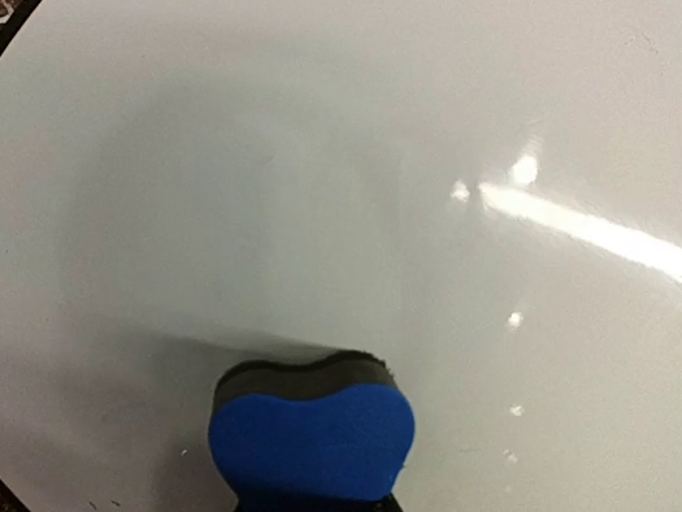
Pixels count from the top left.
Prompt: Let me know the depth of pixel (646,396). No need to be exact.
Response: Roughly 10 cm.

Prompt: What's the distance to pixel (260,152) from the camera position? No need to be exact.
Response: Roughly 9 cm.

Prompt: Could you estimate how far pixel (211,92) is from the camera? No need to be exact.
Response: Roughly 9 cm.

